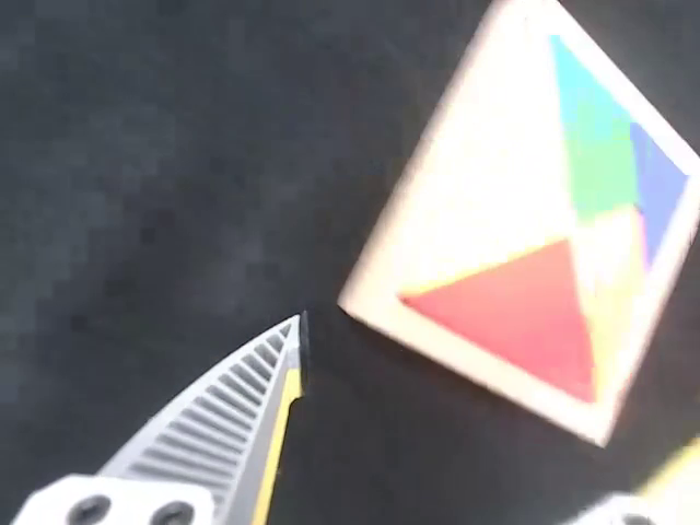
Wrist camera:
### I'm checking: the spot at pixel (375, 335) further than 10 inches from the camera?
No.

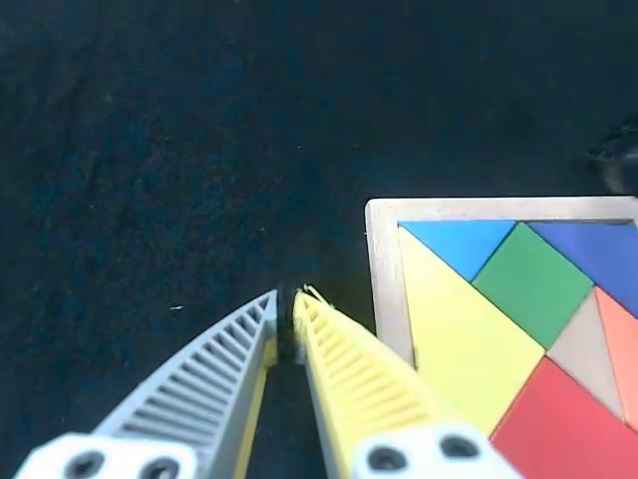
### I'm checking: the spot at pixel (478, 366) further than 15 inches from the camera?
No.

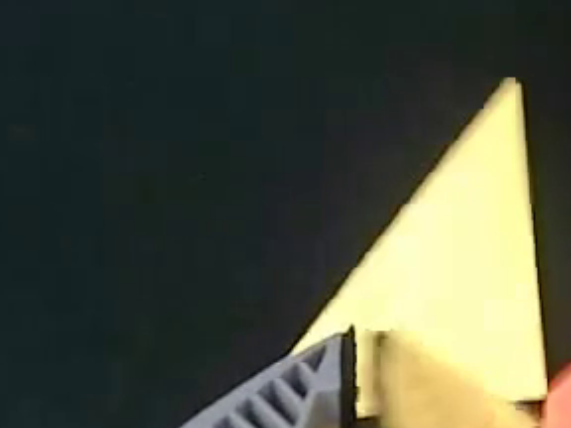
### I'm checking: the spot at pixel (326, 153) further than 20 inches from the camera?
No.

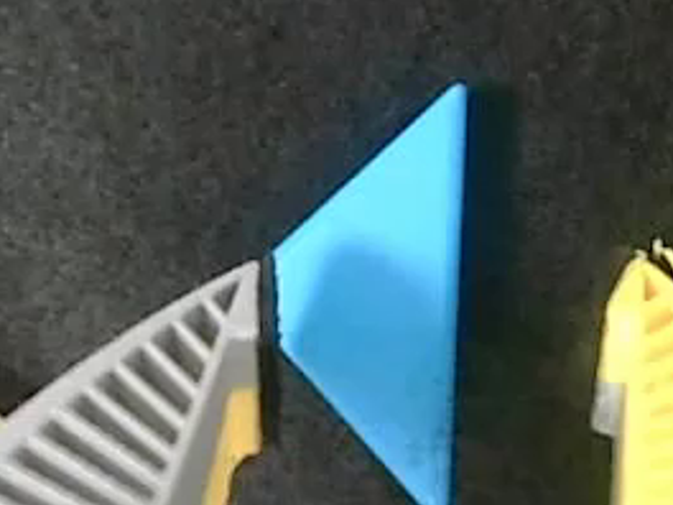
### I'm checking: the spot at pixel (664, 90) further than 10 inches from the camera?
No.

